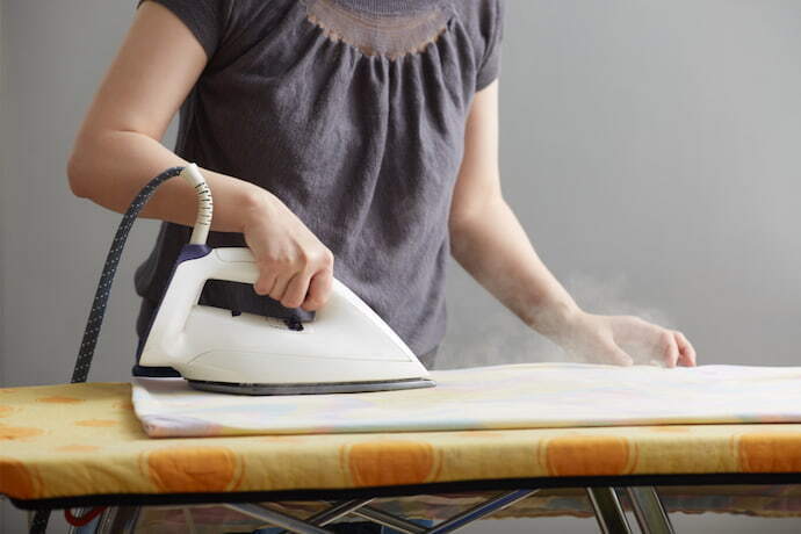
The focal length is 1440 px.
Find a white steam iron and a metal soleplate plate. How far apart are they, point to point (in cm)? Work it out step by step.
White steam iron: at (269, 340), depth ≈ 129.8 cm
Metal soleplate plate: at (312, 388), depth ≈ 129.0 cm
Difference across the image ≈ 5.8 cm
Depth difference = 129.8 - 129.0 = 0.8 cm
Total distance = √(difference across the image² + depth difference²) = √(5.8² + 0.8²) = 5.9 cm
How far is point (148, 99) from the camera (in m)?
1.441
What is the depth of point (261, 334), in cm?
130.5
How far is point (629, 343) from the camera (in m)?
1.623
